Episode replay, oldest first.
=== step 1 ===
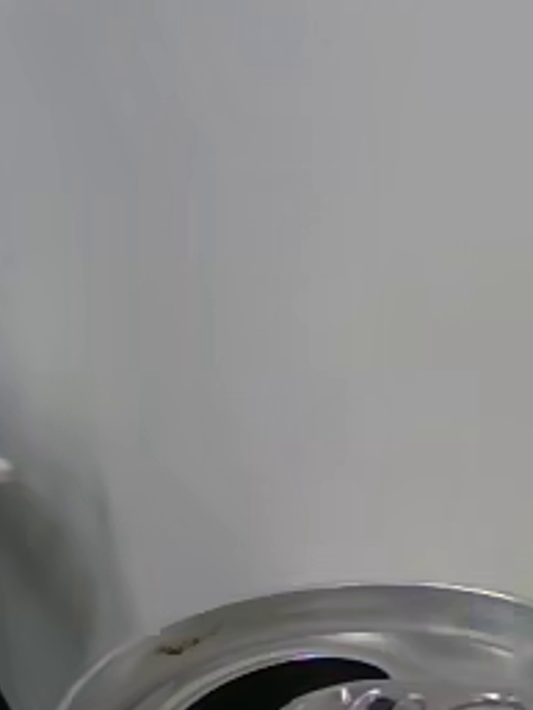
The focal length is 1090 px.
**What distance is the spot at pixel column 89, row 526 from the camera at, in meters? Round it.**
1.7 meters

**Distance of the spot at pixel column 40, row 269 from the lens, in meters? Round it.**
1.9 meters

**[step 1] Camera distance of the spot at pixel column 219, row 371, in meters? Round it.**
1.1 meters

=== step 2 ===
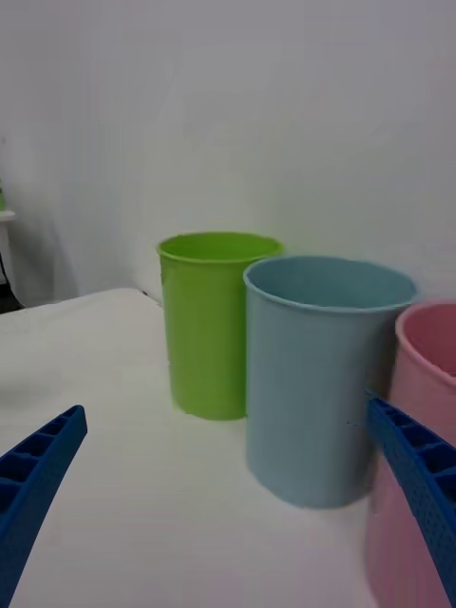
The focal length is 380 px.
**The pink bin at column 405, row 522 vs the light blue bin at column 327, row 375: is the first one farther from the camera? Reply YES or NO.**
NO

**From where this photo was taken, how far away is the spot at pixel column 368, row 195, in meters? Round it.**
0.4 meters

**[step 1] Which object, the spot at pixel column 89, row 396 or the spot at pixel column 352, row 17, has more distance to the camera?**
the spot at pixel column 89, row 396

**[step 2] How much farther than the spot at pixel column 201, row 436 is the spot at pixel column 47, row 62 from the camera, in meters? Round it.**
0.6 meters

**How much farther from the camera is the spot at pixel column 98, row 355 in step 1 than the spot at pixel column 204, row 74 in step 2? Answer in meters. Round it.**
1.0 meters

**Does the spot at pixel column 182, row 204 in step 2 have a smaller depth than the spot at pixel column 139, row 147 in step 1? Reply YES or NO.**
YES

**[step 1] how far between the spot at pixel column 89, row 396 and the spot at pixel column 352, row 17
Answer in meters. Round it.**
0.9 meters

